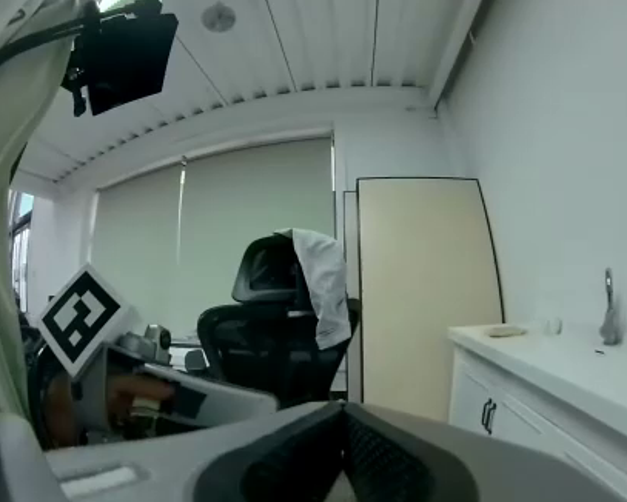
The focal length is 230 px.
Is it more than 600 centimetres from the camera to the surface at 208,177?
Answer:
no
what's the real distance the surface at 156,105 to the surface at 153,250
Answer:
159 centimetres
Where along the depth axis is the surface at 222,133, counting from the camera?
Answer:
240 centimetres
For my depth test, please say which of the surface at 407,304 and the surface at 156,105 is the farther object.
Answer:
the surface at 156,105
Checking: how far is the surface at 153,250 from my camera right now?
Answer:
246 centimetres
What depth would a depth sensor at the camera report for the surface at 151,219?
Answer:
257 centimetres
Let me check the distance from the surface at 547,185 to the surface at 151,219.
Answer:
350 centimetres
